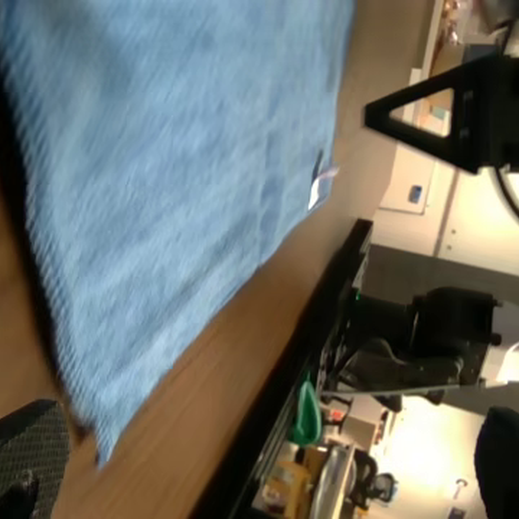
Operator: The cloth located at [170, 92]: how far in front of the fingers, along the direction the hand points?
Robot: 84 mm
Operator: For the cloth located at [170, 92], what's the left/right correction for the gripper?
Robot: 30 mm left
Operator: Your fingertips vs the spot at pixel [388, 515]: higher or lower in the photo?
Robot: higher
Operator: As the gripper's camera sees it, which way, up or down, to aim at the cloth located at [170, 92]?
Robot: up
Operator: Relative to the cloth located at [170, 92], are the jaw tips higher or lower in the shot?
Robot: lower
